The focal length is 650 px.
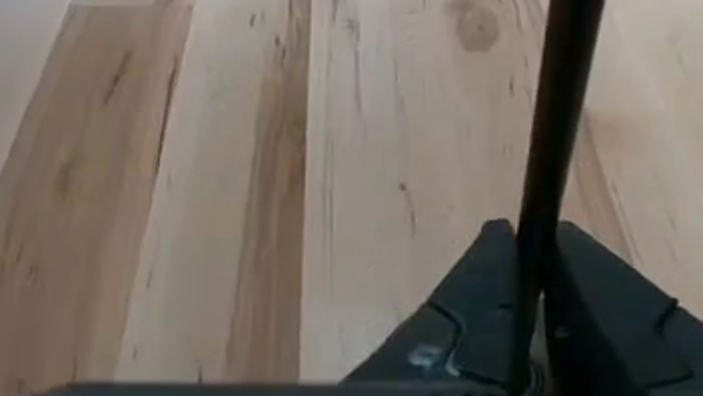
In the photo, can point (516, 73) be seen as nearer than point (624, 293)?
No

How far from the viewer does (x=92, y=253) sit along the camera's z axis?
0.199 metres

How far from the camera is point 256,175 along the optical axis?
0.705 ft

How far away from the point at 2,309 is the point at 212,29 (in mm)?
121

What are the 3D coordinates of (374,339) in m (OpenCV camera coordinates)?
(0.007, 0.038, 0.182)

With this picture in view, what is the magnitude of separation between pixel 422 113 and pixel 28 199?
12.5 centimetres

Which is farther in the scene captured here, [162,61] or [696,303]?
[162,61]

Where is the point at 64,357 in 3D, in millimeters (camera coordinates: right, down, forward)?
(-71, 40, 181)

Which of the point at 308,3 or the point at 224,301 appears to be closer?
the point at 224,301

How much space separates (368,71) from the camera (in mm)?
243

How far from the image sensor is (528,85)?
23.9 cm

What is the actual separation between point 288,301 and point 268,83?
0.286 feet

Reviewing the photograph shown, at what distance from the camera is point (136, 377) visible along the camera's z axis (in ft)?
0.583

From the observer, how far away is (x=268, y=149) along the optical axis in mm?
221

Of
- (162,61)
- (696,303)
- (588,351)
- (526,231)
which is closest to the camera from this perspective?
(588,351)

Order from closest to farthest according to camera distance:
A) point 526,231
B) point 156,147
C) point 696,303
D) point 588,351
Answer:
1. point 588,351
2. point 526,231
3. point 696,303
4. point 156,147

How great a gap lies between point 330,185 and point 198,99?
5.9cm

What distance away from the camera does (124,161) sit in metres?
0.219

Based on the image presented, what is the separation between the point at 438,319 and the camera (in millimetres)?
72

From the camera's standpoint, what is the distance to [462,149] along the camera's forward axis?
0.724 feet

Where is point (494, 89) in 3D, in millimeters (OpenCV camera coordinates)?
(54, -41, 238)

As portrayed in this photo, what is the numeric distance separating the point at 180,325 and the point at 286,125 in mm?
76

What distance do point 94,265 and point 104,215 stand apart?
0.017 metres
